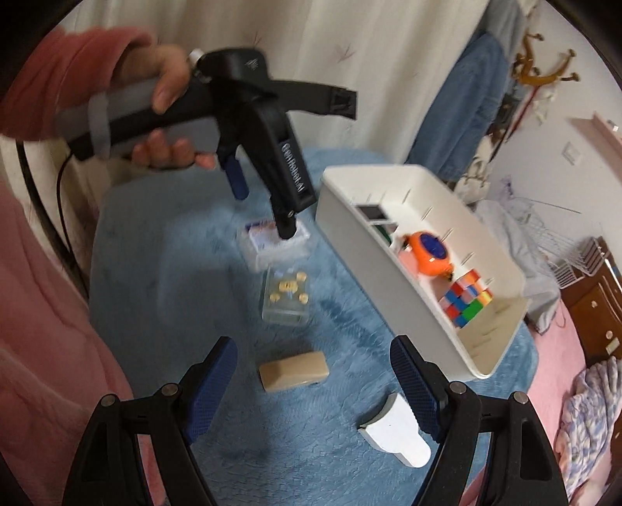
Ranking the spot at (x=327, y=344) and the spot at (x=159, y=156) by depth, the farther comes out as the spot at (x=327, y=344).
Ranking the spot at (x=164, y=219) and the spot at (x=351, y=69) by depth, the farther comes out as the spot at (x=351, y=69).
The spot at (x=250, y=327) appears at a camera distance of 9.3 inches.
